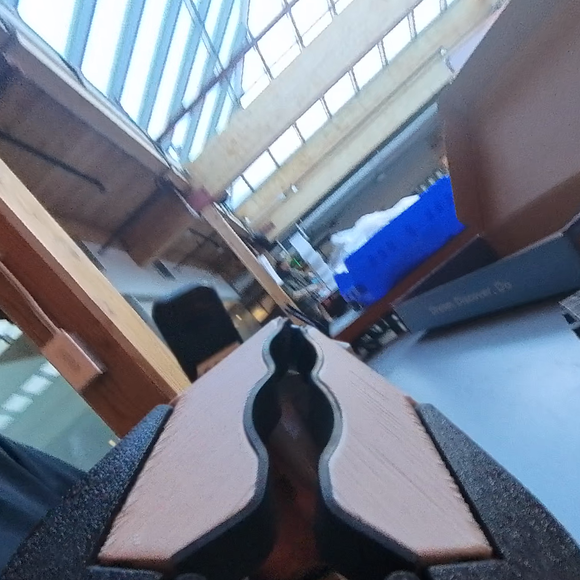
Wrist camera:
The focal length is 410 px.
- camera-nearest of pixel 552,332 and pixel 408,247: pixel 552,332
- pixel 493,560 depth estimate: 5.6 cm
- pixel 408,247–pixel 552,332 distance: 47.1 cm
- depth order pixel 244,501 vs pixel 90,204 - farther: pixel 90,204
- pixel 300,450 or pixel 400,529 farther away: pixel 300,450
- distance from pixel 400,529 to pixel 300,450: 9.9 cm
